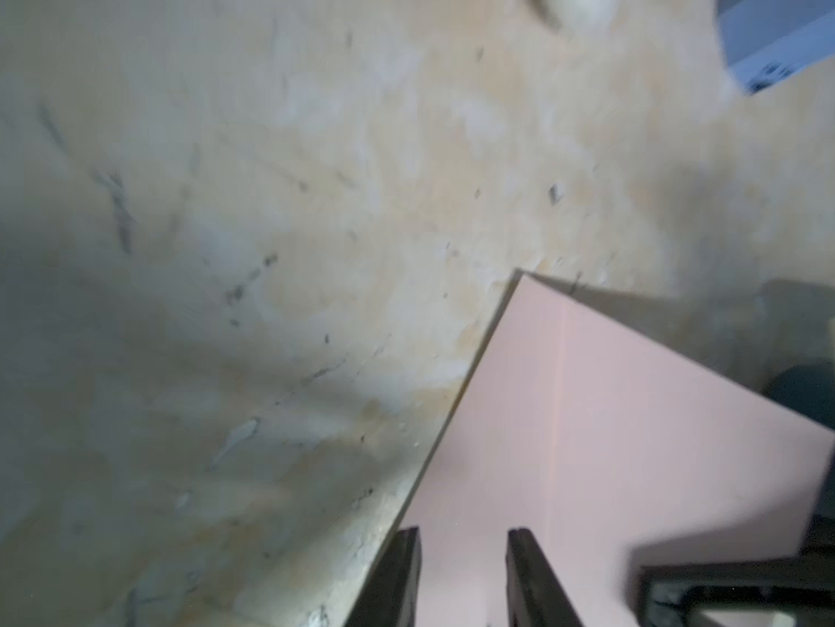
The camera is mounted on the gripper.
Q: How far do the fingertips need to slide left or right to match up with the pink envelope located at (603, 444)?
A: right by 0.04 metres
Q: Advance the TCP 0.07 metres along its approach direction: would it remain short of the pink envelope located at (603, 444)? True or false?
A: false
